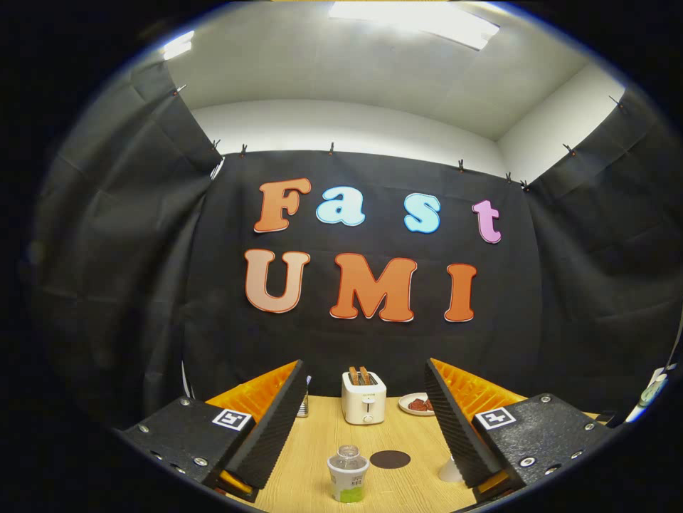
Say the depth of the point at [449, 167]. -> 126.4 cm
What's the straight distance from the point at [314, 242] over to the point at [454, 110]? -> 281.8 cm
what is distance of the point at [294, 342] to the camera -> 86.2 cm
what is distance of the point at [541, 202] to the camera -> 109.1 cm
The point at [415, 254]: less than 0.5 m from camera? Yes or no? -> no
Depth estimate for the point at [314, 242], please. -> 100.2 cm
